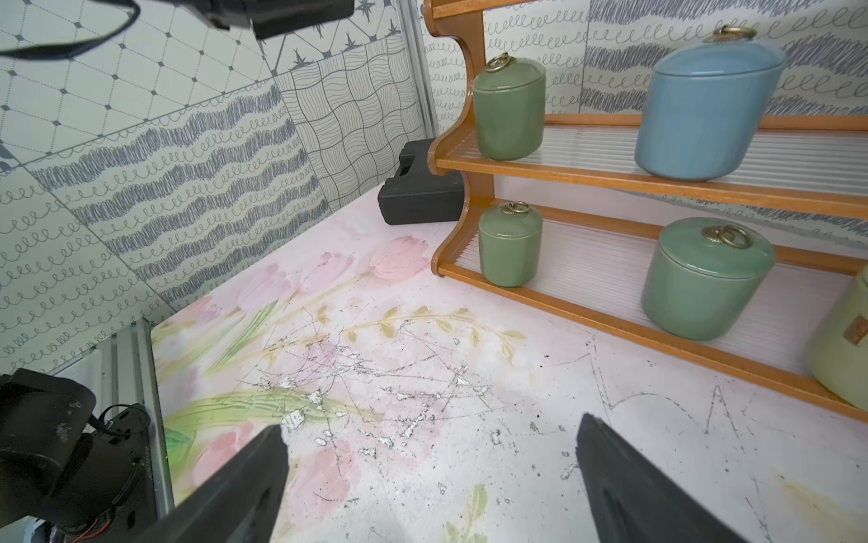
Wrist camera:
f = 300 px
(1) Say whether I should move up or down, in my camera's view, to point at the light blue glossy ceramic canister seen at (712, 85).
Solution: Up.
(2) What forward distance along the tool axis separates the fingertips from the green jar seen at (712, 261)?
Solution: 16.9 centimeters.
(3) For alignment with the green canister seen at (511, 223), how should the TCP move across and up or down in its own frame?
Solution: Right by 9.0 centimeters, down by 2.8 centimeters.
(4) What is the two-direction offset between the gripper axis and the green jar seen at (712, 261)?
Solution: Right by 23.6 centimeters, down by 2.3 centimeters.
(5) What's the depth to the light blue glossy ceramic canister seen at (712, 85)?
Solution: 20.7 centimeters.
